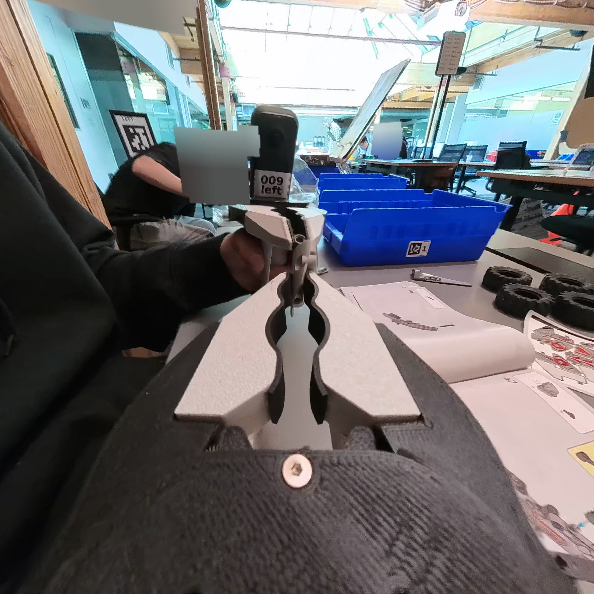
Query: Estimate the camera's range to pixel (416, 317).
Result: 307 millimetres.
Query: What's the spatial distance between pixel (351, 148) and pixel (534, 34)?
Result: 6949 millimetres.
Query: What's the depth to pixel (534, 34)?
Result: 4688 millimetres.
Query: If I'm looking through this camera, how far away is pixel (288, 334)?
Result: 284 millimetres.
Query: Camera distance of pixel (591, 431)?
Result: 183 millimetres.
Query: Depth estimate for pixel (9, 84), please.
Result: 460 millimetres.
